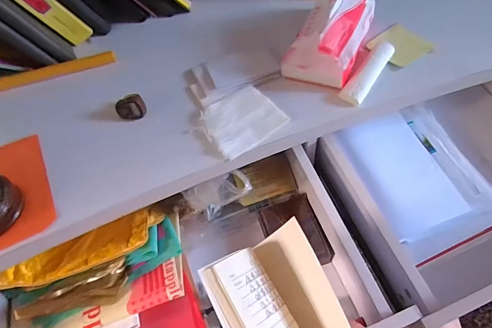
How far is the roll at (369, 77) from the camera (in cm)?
51.5
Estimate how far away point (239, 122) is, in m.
0.478
